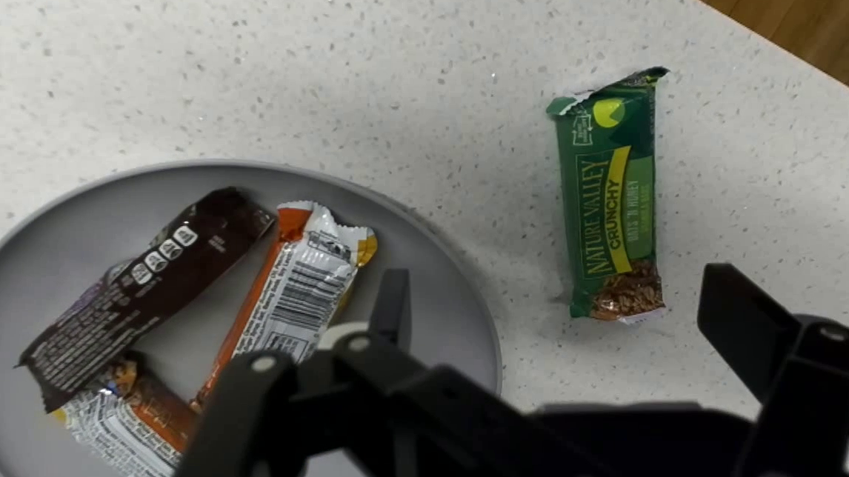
[INFO] true width of the dark brown bar: 3.1 centimeters
[INFO] the dark brown bar overall length: 12.6 centimeters
[INFO] deeper object, the grey plate vs the dark brown bar: the grey plate
